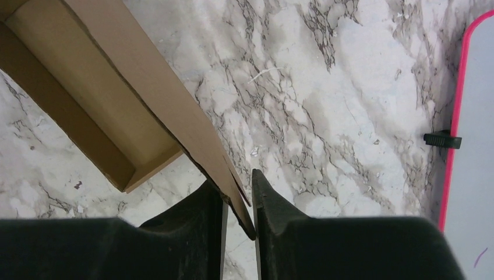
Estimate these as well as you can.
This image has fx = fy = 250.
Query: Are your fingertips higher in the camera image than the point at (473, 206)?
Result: yes
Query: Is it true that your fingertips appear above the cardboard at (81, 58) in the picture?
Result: no
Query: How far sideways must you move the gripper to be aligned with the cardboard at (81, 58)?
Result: 14.5cm to the left
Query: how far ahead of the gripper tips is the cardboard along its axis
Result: ~12.1cm
